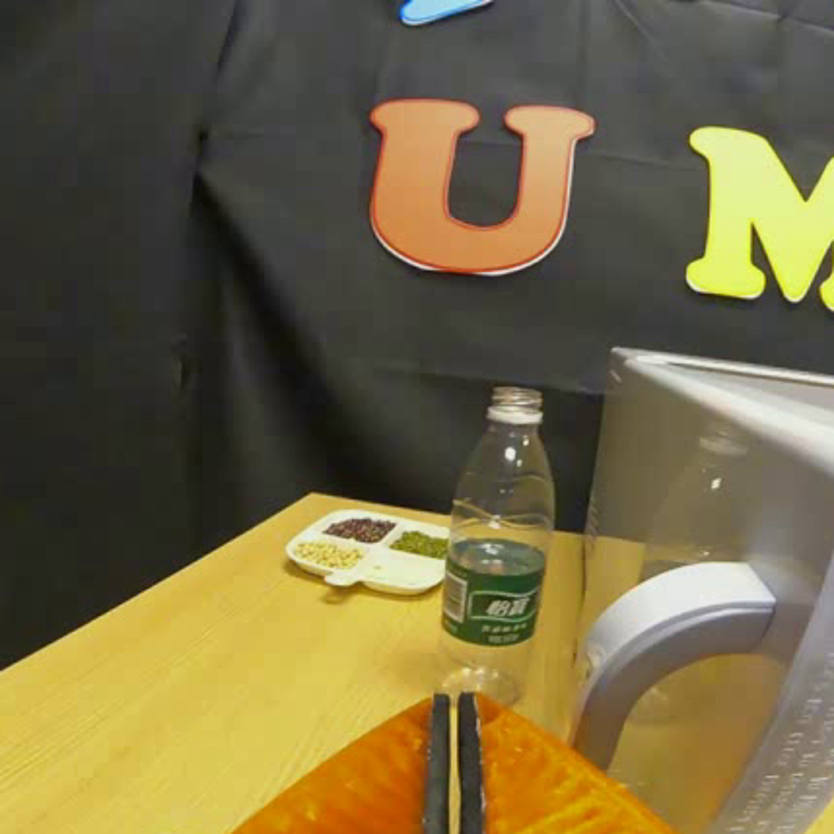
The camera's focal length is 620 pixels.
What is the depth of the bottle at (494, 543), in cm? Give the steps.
True size ≈ 5.6 cm
Edge pixels: (449, 536), (547, 552)
Size in pixels = √((547 - 449)² + (552 - 536)²) = 99 px
Depth = focal length × true size / size in pixels = 620 × 5.6 / 99 = 35.1 cm
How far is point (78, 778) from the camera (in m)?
0.208
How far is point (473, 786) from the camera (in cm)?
9.6
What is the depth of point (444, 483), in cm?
81.0
